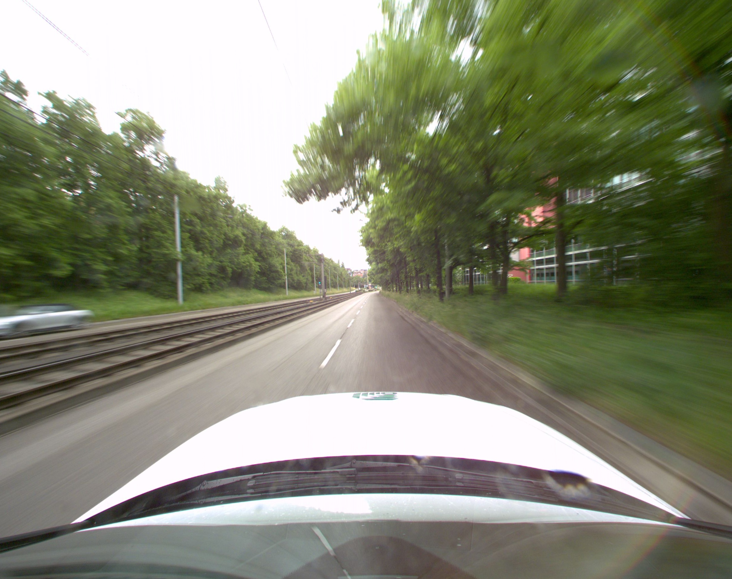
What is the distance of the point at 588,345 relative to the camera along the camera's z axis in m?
3.87

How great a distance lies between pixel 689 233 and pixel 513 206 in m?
6.95

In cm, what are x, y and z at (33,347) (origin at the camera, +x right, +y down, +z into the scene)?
(-1033, 181, 839)

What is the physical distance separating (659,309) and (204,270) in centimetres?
3571

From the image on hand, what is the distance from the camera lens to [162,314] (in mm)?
23042

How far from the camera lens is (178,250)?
2719 cm

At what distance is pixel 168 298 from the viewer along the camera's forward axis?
27337 millimetres

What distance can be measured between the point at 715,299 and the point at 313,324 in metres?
13.8

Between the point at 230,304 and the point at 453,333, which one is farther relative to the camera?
the point at 230,304

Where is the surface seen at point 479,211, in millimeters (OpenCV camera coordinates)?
(2639, -1845, 6667)

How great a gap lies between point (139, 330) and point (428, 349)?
494 inches

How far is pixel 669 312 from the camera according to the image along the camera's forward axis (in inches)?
334

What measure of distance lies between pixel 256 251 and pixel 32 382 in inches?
2162

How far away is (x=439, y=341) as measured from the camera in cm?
792

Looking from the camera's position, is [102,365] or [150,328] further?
[150,328]

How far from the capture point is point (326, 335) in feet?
30.5

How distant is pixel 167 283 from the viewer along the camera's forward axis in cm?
2751

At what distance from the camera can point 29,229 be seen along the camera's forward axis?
15.7 m

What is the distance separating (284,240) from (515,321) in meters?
76.0

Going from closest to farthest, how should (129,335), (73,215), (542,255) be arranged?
(129,335) → (73,215) → (542,255)

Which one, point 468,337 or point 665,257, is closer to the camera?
point 468,337

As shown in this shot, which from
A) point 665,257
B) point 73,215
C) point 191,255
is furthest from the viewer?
point 191,255

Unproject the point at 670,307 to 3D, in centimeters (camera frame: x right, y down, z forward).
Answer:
(960, 61, 878)
